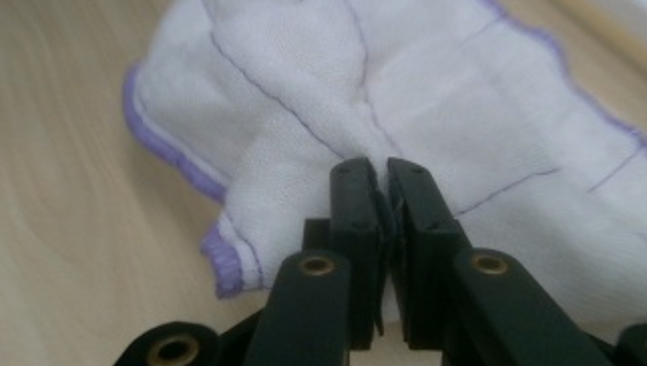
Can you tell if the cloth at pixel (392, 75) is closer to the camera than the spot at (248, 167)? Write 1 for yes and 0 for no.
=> 0
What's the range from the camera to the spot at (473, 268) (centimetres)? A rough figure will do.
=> 7cm.
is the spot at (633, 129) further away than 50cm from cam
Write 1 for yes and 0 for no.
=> 0
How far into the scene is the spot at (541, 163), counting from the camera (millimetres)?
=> 175mm.
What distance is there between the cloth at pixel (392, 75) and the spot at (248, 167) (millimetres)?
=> 96mm.
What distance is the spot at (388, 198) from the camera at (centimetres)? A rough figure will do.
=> 10cm.
